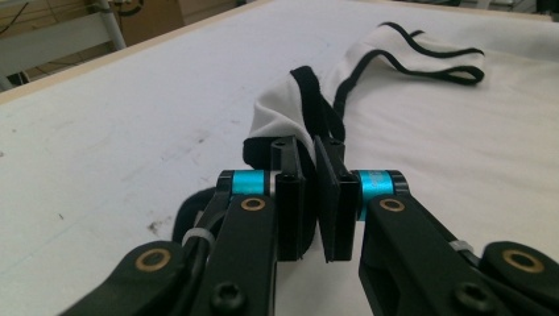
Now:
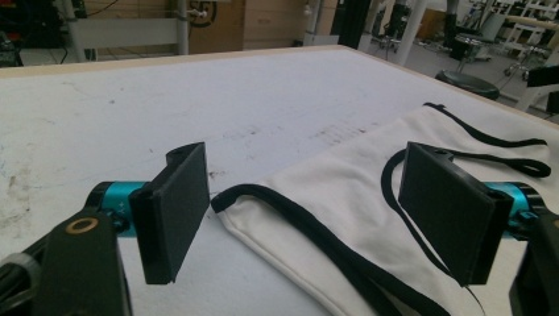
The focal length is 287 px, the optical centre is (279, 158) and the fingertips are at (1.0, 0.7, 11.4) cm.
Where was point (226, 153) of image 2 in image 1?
[168, 184]
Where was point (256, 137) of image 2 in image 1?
[206, 146]
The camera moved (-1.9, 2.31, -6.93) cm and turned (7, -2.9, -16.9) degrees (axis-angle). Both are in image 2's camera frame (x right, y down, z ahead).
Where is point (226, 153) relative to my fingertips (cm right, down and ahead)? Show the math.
Match in image 1: (168, 184)
Lens distortion: small
Without the rotation = (168, 184) rotated by (-7, 2.9, 16.9) degrees = (175, 187)
Parallax in x = 175 - 226 = -51 px
Pixels from centre = 175 - 279 = -104 px
Depth = (focal length · move right - pixels from centre · move ahead) / parallax = (287 · (-1.9) - (-104) · (-6.93)) / (-51) = (-545.3 - 720.72) / (-51) = -1266.02 / (-51) = 24.8 cm
Right of the camera = (x - centre x) · depth / focal length = (226 - 279) · 24.8 / 287 = -4.6 cm
Down from the camera = (y - centre y) · depth / focal length = (153 - 158) · 24.8 / 287 = -0.4 cm
Offset = (right, down, depth) - fingertips = (-4.6, -0.4, 24.8) - (1.0, 0.7, 11.4) = (-5.6, -1.1, 13.4) cm
Would closing now pinch that exact spot? no
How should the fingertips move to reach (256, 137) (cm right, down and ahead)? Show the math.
Match in image 1: (206, 146)
Lens distortion: small
Without the rotation = (206, 146) rotated by (-7, 2.9, 16.9) degrees = (223, 162)
Parallax in x = 223 - 256 = -33 px
Pixels from centre = 223 - 279 = -56 px
Depth = (focal length · move right - pixels from centre · move ahead) / parallax = (287 · (-1.9) - (-56) · (-6.93)) / (-33) = (-545.3 - 388.08) / (-33) = -933.38 / (-33) = 28.3 cm
Right of the camera = (x - centre x) · depth / focal length = (256 - 279) · 28.3 / 287 = -2.3 cm
Down from the camera = (y - centre y) · depth / focal length = (137 - 158) · 28.3 / 287 = -2.1 cm
Offset = (right, down, depth) - fingertips = (-2.3, -2.1, 28.3) - (1.0, 0.7, 11.4) = (-3.3, -2.8, 16.9) cm
Would closing now pinch that exact spot? no
